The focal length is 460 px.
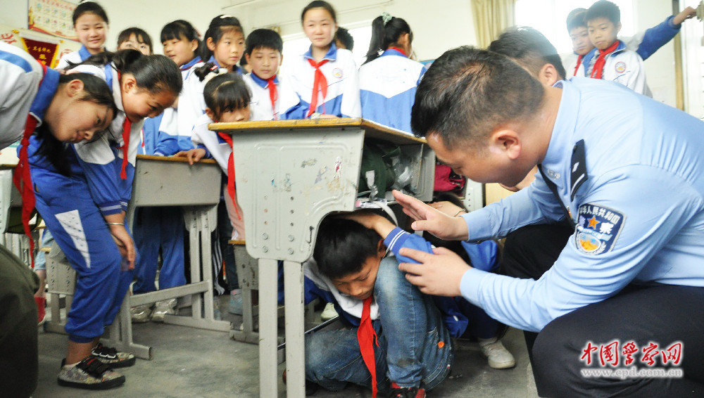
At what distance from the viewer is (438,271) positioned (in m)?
1.05

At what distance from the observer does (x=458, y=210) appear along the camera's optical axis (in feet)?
6.03

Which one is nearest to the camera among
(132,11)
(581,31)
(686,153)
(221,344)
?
(686,153)

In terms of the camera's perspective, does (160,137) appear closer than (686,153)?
No

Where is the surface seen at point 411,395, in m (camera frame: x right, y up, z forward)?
(0.16, -0.53, 1.25)

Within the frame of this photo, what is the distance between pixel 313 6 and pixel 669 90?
4.56m

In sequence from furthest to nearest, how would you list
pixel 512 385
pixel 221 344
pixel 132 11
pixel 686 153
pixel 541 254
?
pixel 132 11 → pixel 221 344 → pixel 512 385 → pixel 541 254 → pixel 686 153

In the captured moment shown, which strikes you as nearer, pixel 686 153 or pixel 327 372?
pixel 686 153

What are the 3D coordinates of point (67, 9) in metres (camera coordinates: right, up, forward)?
(-2.85, 1.90, 4.64)

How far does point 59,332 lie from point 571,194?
7.32 feet

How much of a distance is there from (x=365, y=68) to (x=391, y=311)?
5.80 feet

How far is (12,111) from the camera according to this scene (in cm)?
105

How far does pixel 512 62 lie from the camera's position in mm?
864

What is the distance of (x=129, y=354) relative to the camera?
5.65ft

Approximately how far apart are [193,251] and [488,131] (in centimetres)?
171

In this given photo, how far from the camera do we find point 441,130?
2.94ft

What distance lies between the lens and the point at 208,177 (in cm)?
211

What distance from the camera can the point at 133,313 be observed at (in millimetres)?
2422

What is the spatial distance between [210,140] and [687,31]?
3.77 metres

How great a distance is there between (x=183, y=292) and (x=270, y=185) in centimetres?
113

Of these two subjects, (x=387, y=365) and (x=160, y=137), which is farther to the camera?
(x=160, y=137)

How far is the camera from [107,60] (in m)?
1.62

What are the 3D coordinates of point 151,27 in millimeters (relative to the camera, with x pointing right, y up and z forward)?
(-2496, 2136, 5770)
